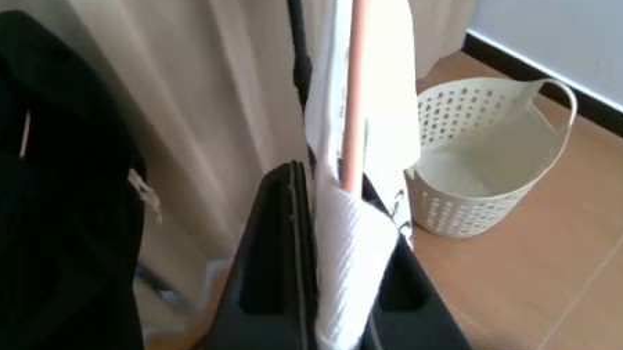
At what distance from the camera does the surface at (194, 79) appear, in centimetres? 79.7
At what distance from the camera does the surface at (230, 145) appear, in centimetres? 100.5
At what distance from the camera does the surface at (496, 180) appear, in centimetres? 141.5
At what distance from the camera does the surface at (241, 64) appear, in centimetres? 86.8
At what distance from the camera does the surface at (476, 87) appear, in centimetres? 130.4
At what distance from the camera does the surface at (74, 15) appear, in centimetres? 55.5
